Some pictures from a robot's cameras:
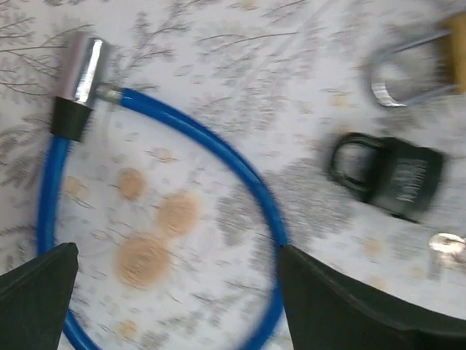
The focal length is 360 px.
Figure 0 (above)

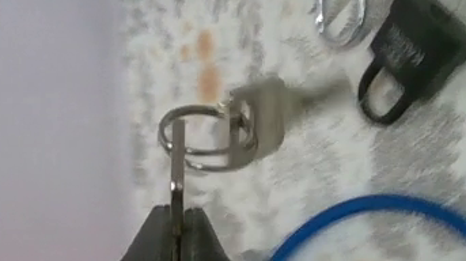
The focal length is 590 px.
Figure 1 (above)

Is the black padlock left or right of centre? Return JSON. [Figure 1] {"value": "right"}
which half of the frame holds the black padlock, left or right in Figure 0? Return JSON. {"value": "right"}
